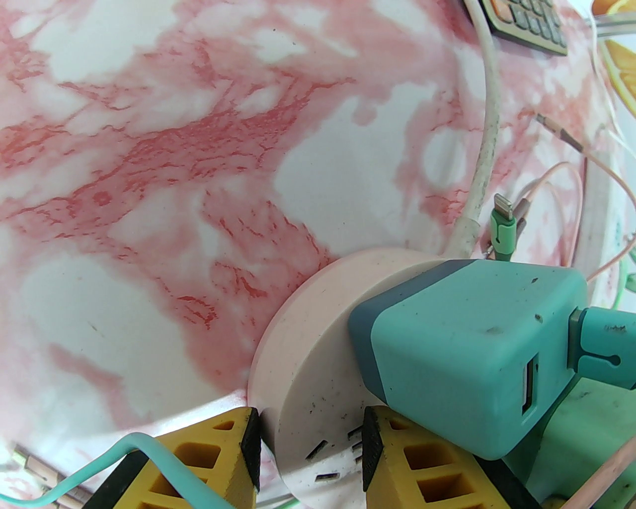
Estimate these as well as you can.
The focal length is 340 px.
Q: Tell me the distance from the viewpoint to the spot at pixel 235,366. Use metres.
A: Its depth is about 0.101 metres.
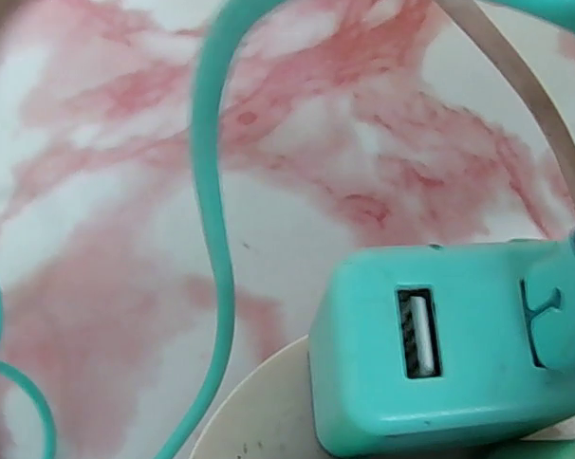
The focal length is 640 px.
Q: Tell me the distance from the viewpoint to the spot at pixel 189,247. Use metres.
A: Its depth is about 0.171 metres.
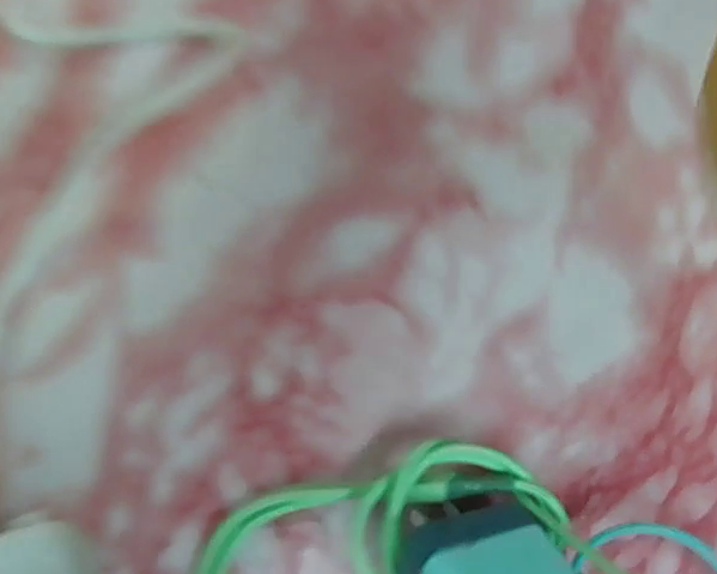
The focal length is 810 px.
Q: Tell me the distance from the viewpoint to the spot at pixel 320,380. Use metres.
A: Its depth is about 0.269 metres.
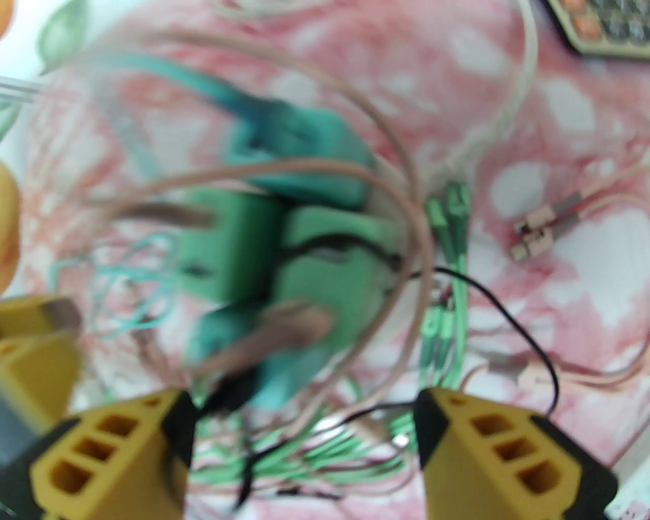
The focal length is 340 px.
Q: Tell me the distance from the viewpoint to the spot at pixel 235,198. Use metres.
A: Its depth is about 0.108 metres.
